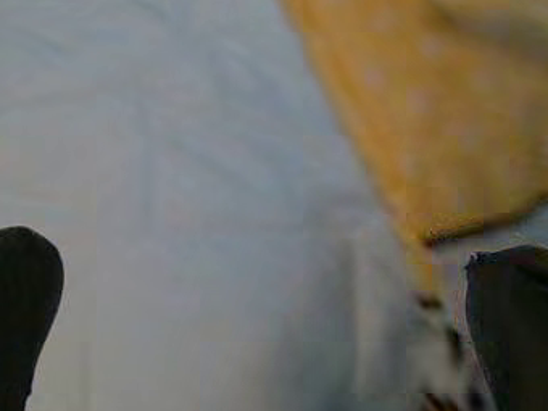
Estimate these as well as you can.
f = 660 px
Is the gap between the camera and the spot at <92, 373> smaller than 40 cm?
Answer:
yes
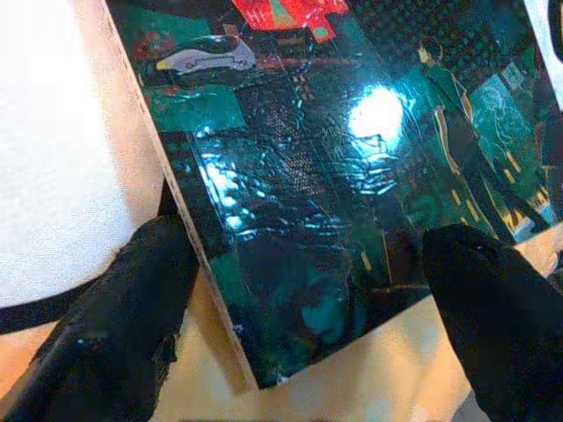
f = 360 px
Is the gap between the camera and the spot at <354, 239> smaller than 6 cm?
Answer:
no
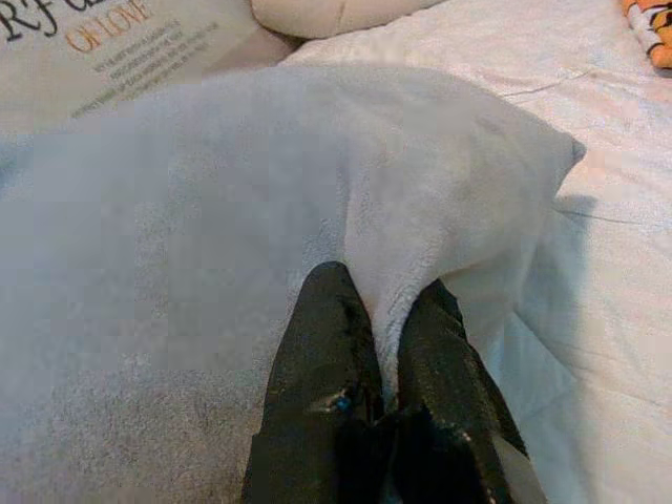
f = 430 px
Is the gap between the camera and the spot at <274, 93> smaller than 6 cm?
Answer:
no
